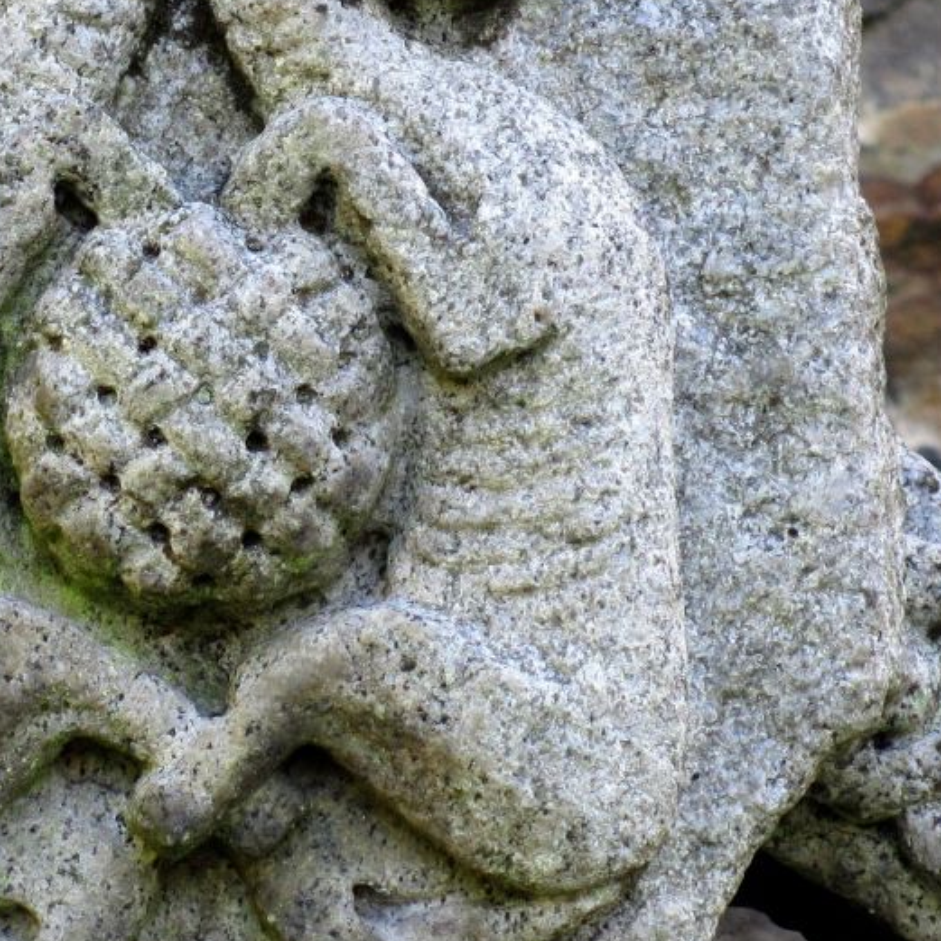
Operator: Tell me how wide the dotted stone ornament is.
Robot: 81 mm.
Operator: what is distance of the dotted stone ornament to the camera
Robot: 987 mm.
